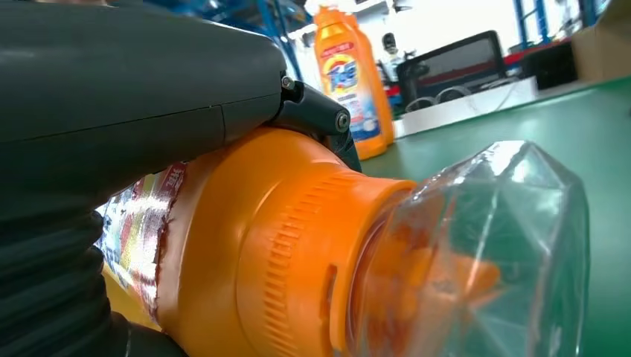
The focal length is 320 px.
(1) Which is at less depth: the surface at (337, 57) or the surface at (501, 69)?
[1] the surface at (337, 57)
[2] the surface at (501, 69)
Solution: 1
(2) Which is at less depth: the surface at (494, 43) or the surface at (368, 128)?
[1] the surface at (368, 128)
[2] the surface at (494, 43)
Solution: 1
(3) For the log: distance between the surface at (494, 43) and the surface at (368, 128)?
[1] 36.2 centimeters
[2] 72.5 centimeters
[3] 51.2 centimeters
[4] 102.7 centimeters
Solution: 4
(4) What is the Euclidean distance between the surface at (337, 57) and the surface at (501, 69)?
[1] 103.2 centimeters
[2] 447.0 centimeters
[3] 49.6 centimeters
[4] 214.7 centimeters
Solution: 1
